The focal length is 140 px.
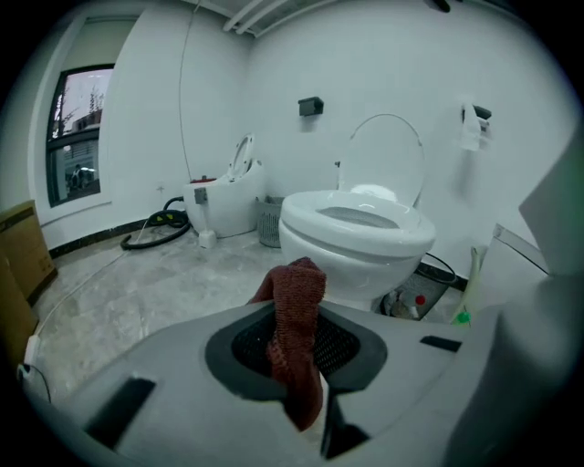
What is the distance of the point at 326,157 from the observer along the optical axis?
3.129 feet

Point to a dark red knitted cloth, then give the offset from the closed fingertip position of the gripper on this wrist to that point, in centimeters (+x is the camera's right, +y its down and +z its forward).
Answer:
[297,337], offset (-0.5, 1.8, -3.0)

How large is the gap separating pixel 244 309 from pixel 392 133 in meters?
0.751

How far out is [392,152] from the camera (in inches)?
17.53

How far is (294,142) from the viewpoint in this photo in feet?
3.533

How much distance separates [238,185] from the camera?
0.915m

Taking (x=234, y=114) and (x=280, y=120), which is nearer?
(x=280, y=120)

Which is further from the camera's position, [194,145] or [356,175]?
[194,145]

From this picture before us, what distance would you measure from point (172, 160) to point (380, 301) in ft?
6.617

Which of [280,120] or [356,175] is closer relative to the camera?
[356,175]

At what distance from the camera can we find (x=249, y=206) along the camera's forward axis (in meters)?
1.023

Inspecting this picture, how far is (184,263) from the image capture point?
0.693 metres

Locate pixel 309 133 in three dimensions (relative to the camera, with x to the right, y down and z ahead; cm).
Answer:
(14.3, -80.9, 97.0)

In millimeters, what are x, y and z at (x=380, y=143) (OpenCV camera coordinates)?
(381, -384, 468)

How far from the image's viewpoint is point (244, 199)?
97.1cm

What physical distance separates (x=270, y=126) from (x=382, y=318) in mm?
1597

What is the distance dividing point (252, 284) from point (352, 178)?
66.9 centimetres

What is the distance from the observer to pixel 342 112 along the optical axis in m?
0.770
